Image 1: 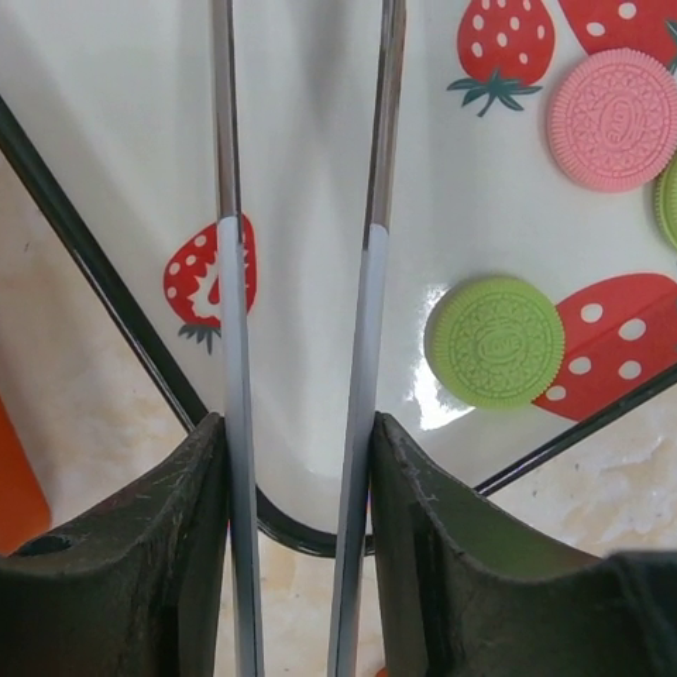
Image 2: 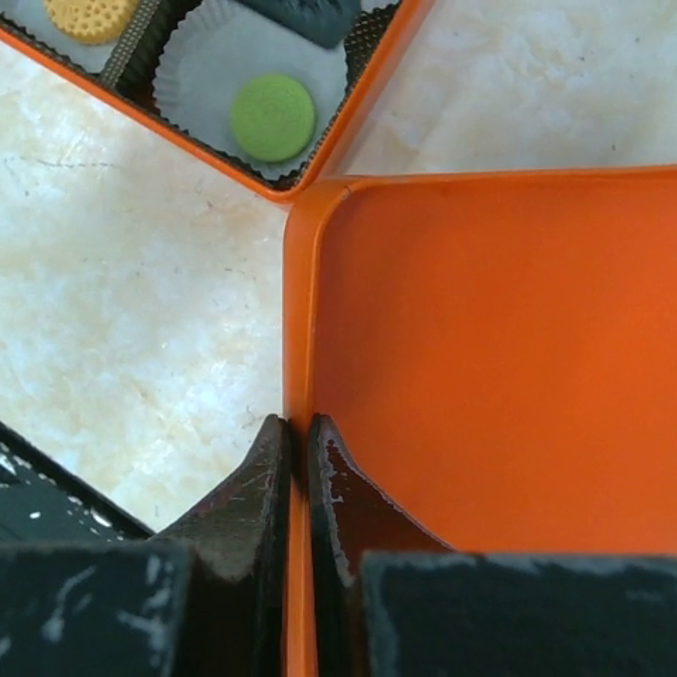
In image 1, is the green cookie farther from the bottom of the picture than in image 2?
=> no
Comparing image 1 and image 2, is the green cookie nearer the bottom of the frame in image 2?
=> no
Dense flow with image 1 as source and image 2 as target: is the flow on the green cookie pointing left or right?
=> left
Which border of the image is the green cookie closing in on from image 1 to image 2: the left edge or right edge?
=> left edge
